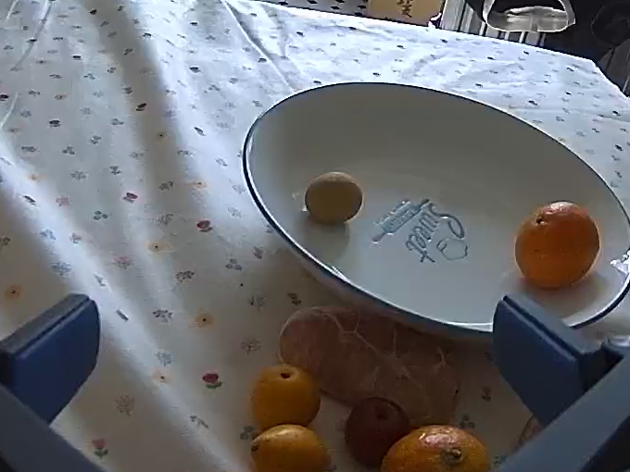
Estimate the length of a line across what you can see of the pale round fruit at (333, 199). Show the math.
Real span ≈ 3.0 cm
Edges: (304, 199), (363, 199)
Apparent span = 363 - 304 = 59 px
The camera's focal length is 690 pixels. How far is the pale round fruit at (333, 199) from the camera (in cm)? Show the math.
Distance from the camera = focal length * real span / apparent span = 690 * 3.0 / 59 = 35.1 cm
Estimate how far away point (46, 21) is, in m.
0.51
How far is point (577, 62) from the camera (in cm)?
66.0
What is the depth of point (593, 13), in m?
1.24
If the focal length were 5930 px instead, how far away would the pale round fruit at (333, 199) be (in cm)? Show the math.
Distance from the camera = focal length * real span / apparent span = 5930 * 3.0 / 59 = 301.5 cm
